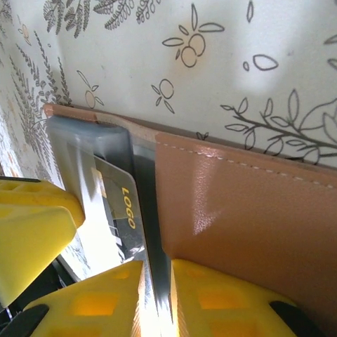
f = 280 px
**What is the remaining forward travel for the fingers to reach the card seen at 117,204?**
1.8 centimetres

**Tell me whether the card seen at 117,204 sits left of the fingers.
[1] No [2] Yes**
[2] Yes

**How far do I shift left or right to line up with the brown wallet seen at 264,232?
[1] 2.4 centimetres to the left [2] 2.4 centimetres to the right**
[2] 2.4 centimetres to the right

